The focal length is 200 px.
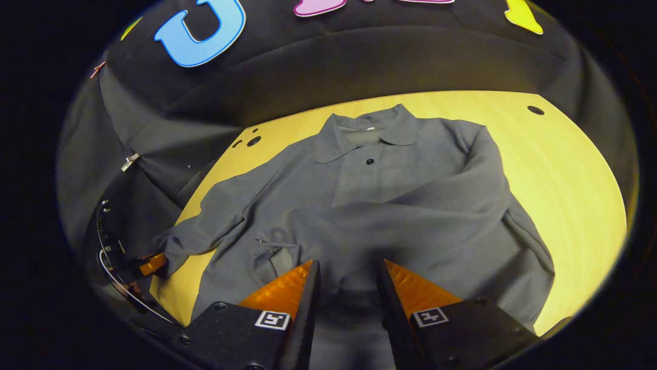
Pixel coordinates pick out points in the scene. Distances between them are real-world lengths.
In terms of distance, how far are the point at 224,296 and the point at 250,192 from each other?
218 mm

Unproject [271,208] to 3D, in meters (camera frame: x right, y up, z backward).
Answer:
(-0.095, -0.045, -0.314)

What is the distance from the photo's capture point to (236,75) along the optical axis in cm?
41.7

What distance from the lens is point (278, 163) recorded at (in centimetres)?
39.7

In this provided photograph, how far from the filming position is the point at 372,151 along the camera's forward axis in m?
0.332

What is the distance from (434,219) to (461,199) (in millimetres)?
33

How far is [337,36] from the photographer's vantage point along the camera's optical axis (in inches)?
12.13

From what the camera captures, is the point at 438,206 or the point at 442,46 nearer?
the point at 438,206

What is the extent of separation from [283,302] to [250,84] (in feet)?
1.882

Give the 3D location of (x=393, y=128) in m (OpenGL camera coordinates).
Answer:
(0.125, 0.124, -0.348)

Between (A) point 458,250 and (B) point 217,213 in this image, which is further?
(B) point 217,213

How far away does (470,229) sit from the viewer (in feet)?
0.477

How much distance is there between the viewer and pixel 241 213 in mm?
305

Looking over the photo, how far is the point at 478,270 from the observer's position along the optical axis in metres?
0.138

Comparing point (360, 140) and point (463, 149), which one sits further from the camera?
point (360, 140)

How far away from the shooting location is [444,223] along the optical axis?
148mm

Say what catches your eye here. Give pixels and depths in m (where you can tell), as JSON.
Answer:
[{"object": "garment", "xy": [377, 181], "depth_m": 0.280}, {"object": "wooden table", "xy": [565, 181]}, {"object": "folded-in sleeve", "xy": [401, 224], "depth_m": 0.166}]

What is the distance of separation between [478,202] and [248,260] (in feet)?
0.974
